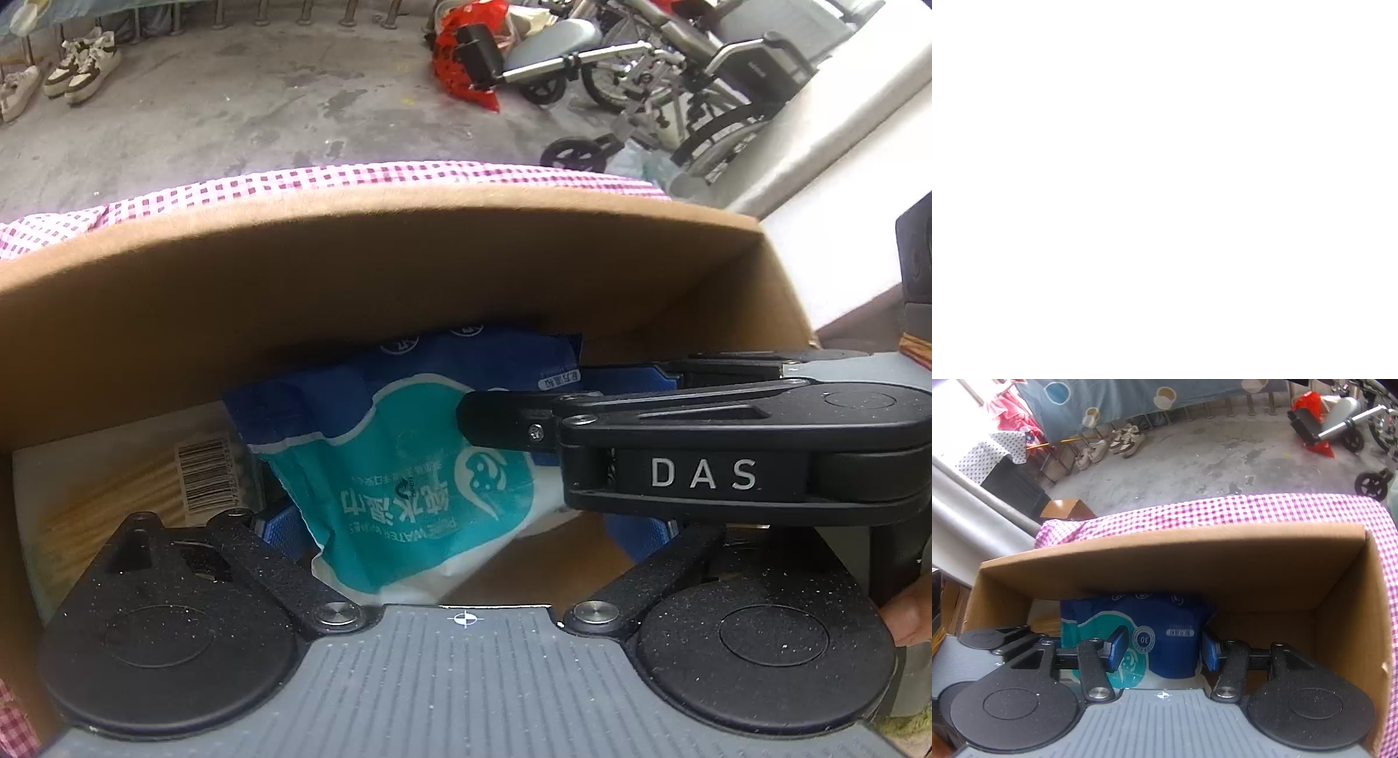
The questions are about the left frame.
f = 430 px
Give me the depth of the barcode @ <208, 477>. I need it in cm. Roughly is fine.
13 cm
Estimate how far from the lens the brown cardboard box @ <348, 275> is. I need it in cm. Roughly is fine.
11 cm
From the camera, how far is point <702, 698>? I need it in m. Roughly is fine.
0.04 m
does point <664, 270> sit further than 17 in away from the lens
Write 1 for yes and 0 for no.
0
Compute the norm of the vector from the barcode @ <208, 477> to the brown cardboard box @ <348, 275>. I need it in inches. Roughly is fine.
4 in
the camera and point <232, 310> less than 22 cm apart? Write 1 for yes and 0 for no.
1
